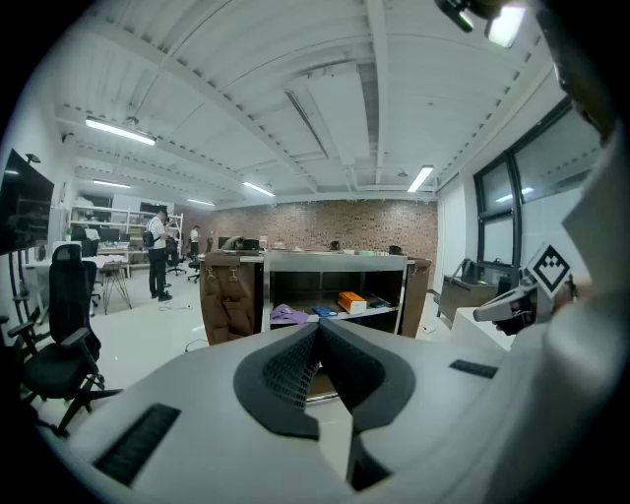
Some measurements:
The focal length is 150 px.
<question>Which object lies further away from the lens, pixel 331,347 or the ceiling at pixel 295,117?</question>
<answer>The ceiling at pixel 295,117</answer>
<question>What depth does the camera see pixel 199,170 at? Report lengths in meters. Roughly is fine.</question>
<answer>About 2.86 m</answer>
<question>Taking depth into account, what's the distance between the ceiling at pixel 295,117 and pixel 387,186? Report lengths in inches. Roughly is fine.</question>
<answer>About 111 in</answer>
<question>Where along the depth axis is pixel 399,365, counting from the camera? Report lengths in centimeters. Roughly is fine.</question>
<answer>About 5 cm</answer>
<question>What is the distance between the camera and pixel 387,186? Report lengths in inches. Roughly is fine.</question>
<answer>About 137 in</answer>
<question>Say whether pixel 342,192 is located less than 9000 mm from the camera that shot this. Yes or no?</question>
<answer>Yes</answer>
